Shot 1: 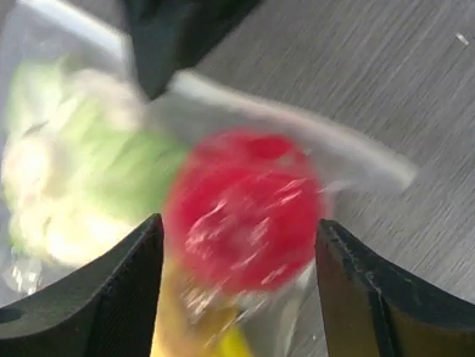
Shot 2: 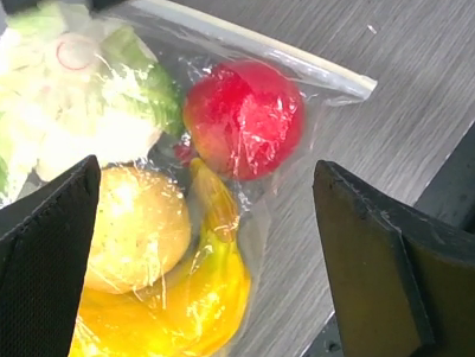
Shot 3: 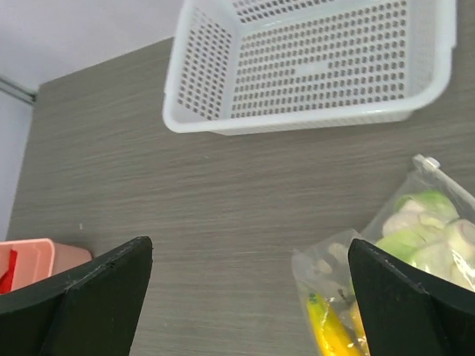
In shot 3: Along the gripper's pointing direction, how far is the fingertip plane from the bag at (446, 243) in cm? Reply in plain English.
Along where the gripper points, the separation between its tips and the bag at (446, 243) is 8.2 centimeters.
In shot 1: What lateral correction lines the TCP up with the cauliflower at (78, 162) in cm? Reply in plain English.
The off-center distance of the cauliflower at (78, 162) from the gripper centerline is 8.9 centimeters to the left.
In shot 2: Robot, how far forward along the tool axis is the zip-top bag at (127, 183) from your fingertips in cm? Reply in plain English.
The zip-top bag at (127, 183) lies ahead of the gripper tips, along the gripper axis, by 4.9 centimeters.
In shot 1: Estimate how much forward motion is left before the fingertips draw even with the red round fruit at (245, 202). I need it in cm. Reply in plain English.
The forward offset of the red round fruit at (245, 202) from the gripper's fingertips along the tool axis is 2.8 centimeters.
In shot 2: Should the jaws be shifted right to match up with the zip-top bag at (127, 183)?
no
